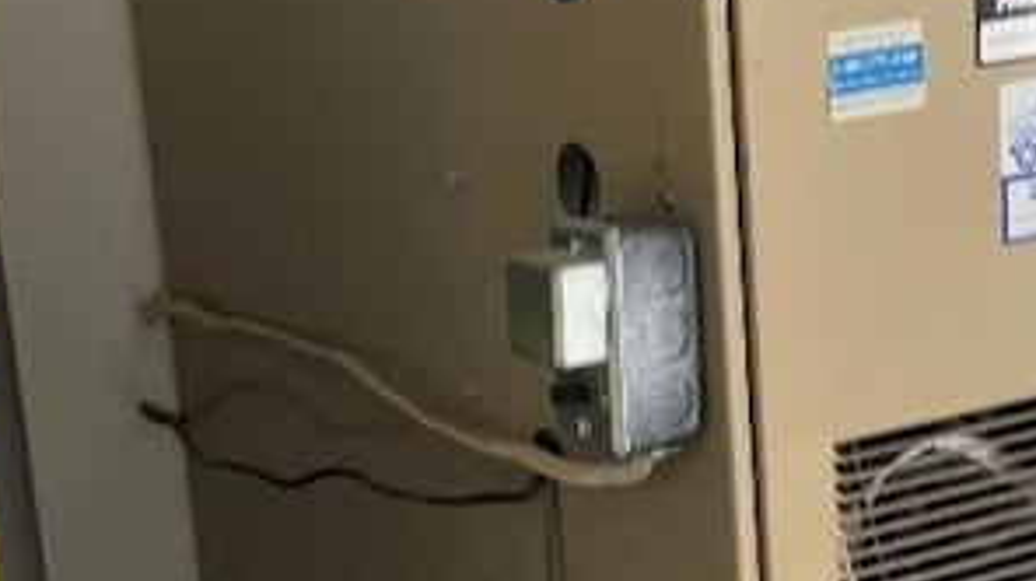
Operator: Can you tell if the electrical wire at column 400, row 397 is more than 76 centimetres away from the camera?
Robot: yes
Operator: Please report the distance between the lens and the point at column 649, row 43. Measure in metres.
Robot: 1.281 metres
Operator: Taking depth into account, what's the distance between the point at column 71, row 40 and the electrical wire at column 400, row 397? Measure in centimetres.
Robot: 41.0 centimetres
